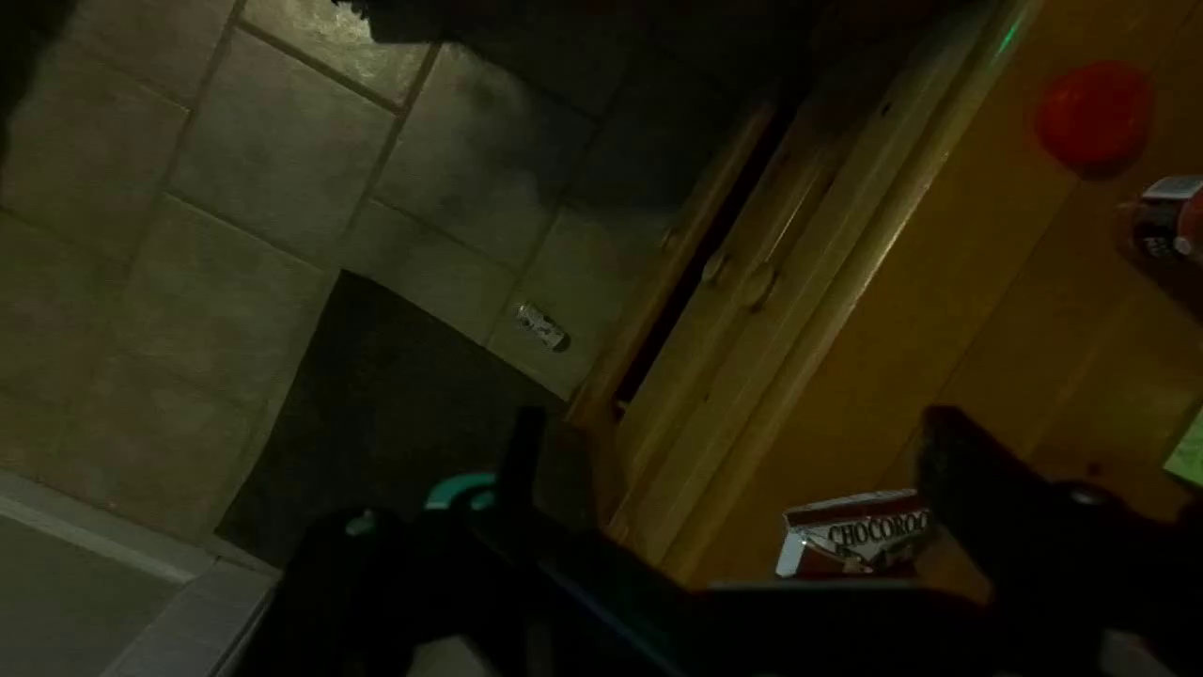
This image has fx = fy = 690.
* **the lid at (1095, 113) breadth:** 6 cm.
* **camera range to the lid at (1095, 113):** 39 cm.
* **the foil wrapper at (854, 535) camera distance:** 41 cm.
